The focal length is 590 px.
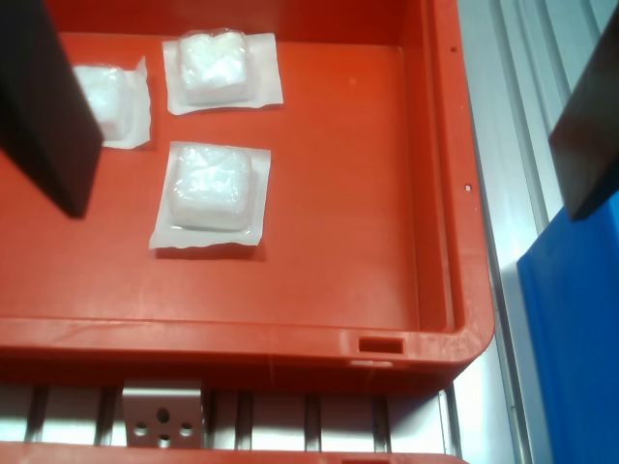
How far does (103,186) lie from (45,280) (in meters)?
0.074

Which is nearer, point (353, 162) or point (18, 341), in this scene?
point (18, 341)

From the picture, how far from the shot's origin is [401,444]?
0.335 meters

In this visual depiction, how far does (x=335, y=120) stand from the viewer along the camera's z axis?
0.440 metres

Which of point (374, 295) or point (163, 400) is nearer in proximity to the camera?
point (163, 400)

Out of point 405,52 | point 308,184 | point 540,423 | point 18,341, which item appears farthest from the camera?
point 405,52

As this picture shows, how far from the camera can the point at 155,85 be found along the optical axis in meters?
0.449

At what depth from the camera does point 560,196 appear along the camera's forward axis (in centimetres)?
41.7

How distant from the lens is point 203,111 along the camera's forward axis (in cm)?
44.0

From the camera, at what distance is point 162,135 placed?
0.428 meters

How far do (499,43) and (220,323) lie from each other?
343 millimetres

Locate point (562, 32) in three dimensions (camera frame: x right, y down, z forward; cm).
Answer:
(21.0, -16.1, 49.5)

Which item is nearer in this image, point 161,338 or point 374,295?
point 161,338

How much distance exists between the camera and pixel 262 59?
1.504 ft

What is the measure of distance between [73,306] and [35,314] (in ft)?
0.073

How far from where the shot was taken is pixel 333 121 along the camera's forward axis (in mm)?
440

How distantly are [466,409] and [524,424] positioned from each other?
33mm

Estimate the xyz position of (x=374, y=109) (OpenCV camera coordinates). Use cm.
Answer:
(4.9, -8.8, 44.7)

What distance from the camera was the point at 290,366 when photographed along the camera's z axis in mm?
292

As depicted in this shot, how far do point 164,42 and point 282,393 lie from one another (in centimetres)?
28.9

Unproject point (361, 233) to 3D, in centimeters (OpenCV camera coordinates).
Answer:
(3.5, 0.5, 39.7)

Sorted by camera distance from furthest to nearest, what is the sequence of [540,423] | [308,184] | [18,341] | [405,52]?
[405,52]
[308,184]
[540,423]
[18,341]

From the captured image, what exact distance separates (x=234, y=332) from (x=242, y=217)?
0.364 ft
